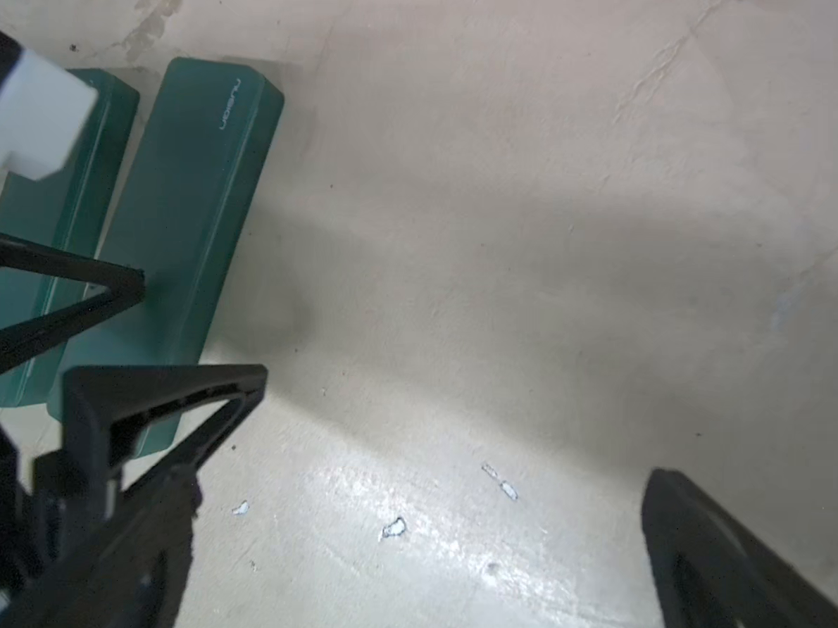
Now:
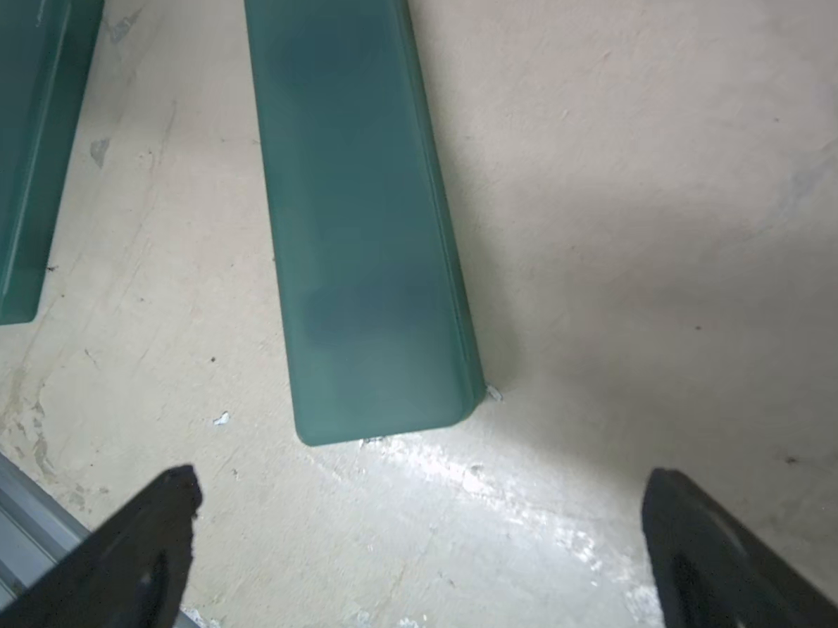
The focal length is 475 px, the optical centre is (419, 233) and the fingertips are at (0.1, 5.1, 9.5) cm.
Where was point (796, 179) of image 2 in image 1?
[778, 300]
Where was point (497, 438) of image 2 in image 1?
[512, 536]
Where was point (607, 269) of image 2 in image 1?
[613, 374]
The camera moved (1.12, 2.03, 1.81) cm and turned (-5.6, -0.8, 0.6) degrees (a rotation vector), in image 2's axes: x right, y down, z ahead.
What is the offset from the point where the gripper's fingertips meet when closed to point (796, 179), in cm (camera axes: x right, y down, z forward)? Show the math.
Same point in image 1: (778, 300)
Lens distortion: small, but non-square pixels can throw off triangulation
Depth by eye ~ 15.1 cm
Right of the camera = (x - centre x) * depth / focal length = (796 - 419) * 15.1 / 475 = 12.0 cm
Down from the camera = (y - centre y) * depth / focal length = (179 - 233) * 15.1 / 475 = -1.7 cm
From the fingertips = (right, down, depth) - fingertips = (12.0, -1.7, 15.1) - (0.1, 5.1, 9.5) = (11.9, -6.8, 5.6) cm
Between the fingers? no
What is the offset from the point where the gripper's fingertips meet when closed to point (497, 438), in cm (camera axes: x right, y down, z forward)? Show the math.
Same point in image 1: (512, 536)
Lens distortion: small, but non-square pixels can throw off triangulation
Depth by eye ~ 17.5 cm
Right of the camera ~ 2.9 cm
Down from the camera ~ 7.1 cm
From the fingertips = (right, down, depth) - fingertips = (2.9, 7.1, 17.5) - (0.1, 5.1, 9.5) = (2.8, 2.0, 8.0) cm
Between the fingers? no
